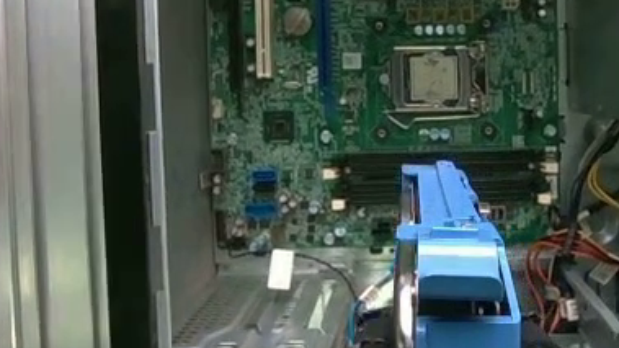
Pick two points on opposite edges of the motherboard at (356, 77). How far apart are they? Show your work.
Real span ≈ 24.3 cm
Edge pixels: (209, 77), (557, 77)
Span in pixels = 557 − 209 = 348 px
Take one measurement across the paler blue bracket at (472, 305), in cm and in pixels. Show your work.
Real span ≈ 2.0 cm
Edge pixels: (417, 311), (516, 302)
Span in pixels = √((516 − 417)² + (311 − 302)²) = 99 px
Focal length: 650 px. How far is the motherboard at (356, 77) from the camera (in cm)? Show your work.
Depth = focal length × real span / span in pixels = 650 × 24.3 / 348 = 45.4 cm
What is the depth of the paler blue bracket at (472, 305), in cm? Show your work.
Depth = focal length × real span / span in pixels = 650 × 2.0 / 99 = 13.1 cm
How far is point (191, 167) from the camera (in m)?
0.415
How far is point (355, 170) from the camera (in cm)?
44.9
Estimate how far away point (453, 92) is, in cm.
44.8
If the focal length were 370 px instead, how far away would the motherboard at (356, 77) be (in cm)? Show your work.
Depth = focal length × real span / span in pixels = 370 × 24.3 / 348 = 25.8 cm
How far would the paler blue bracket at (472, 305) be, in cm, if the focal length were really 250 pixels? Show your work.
Depth = focal length × real span / span in pixels = 250 × 2.0 / 99 = 5.1 cm
